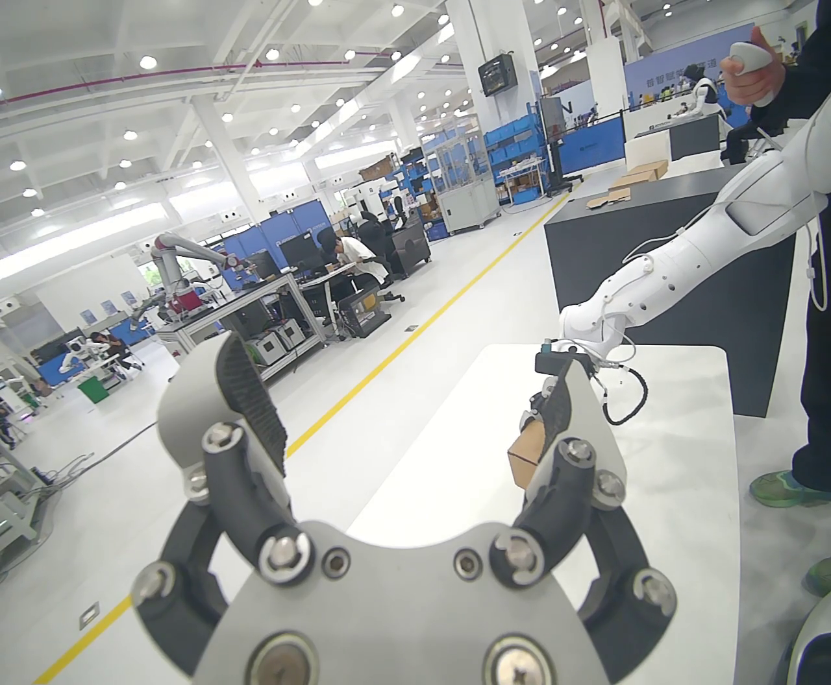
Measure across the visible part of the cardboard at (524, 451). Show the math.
Physical size ≈ 10.4 cm
Opposite edges: (513, 479), (538, 420)
Apparent size = sqrt((538 - 513)^2 + (479 - 420)^2) = 64 px
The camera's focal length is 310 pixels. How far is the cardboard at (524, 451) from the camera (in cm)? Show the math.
Depth = focal length * physical size / apparent size = 310 * 10.4 / 64 = 50.4 cm
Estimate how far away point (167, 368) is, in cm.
524.1
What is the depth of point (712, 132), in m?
2.418
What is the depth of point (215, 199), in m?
6.583
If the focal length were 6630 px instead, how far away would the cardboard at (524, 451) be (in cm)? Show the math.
Depth = focal length * physical size / apparent size = 6630 * 10.4 / 64 = 1077.4 cm
